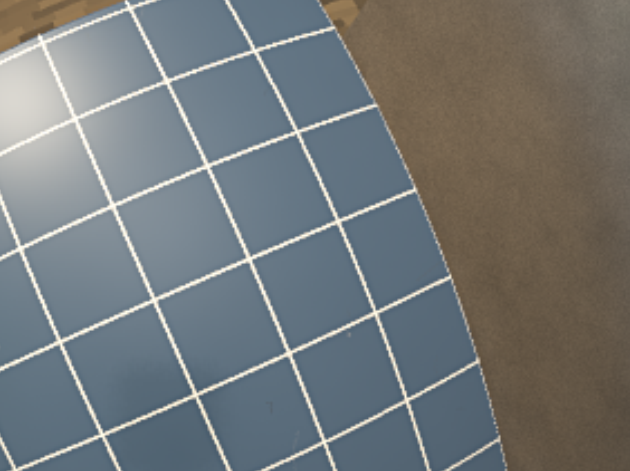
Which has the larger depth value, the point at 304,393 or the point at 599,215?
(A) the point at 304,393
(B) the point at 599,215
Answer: (B) the point at 599,215
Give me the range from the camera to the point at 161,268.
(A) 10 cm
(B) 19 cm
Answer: (B) 19 cm
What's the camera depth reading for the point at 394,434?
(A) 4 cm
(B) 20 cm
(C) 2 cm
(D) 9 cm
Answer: (B) 20 cm
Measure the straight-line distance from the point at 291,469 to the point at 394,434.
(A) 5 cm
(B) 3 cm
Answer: (A) 5 cm
